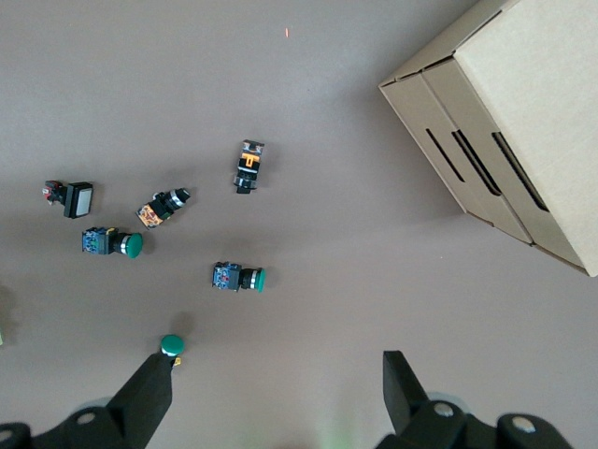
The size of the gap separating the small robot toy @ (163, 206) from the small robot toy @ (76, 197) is 7.5 cm.
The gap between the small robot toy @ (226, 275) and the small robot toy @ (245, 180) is 11.4 cm.
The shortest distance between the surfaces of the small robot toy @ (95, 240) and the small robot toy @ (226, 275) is 11.1 cm.
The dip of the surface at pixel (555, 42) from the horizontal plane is 1 deg.
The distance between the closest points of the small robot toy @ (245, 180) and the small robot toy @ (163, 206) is 7.1 cm.
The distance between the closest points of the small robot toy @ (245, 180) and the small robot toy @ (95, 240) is 16.3 cm.
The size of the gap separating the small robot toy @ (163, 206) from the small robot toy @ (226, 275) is 10.0 cm.
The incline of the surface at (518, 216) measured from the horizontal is 86 deg.
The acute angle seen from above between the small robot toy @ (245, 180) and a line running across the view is 77 deg.
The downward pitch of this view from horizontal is 74 deg.
